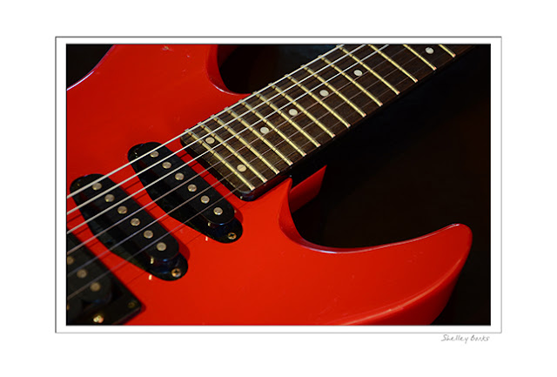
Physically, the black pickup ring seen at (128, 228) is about eight centimetres in length.
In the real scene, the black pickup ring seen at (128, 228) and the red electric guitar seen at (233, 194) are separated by seven centimetres, point to point.
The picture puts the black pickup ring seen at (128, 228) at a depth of forty-nine centimetres.
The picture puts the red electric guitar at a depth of fifty-two centimetres.
